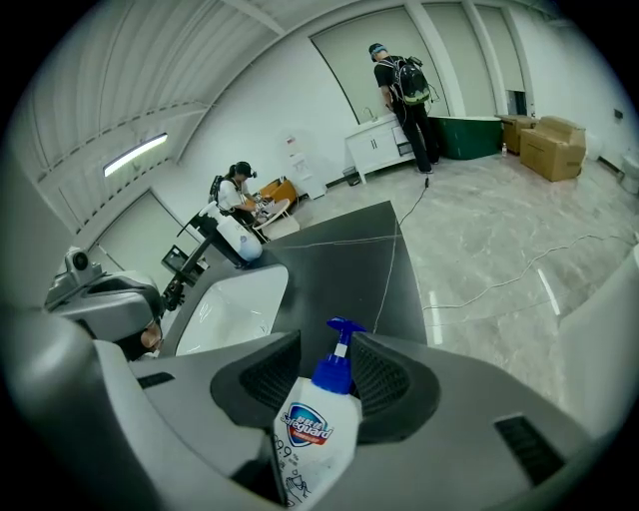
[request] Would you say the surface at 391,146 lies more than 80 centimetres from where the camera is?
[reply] Yes.
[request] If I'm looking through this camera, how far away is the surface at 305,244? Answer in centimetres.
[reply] Approximately 30.8 centimetres.
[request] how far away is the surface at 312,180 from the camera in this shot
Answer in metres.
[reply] Approximately 2.465 metres.
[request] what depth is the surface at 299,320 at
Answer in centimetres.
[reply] Approximately 18.6 centimetres.
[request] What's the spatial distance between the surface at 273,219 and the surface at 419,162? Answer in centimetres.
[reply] Approximately 198.2 centimetres.
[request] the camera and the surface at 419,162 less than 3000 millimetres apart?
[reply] Yes.
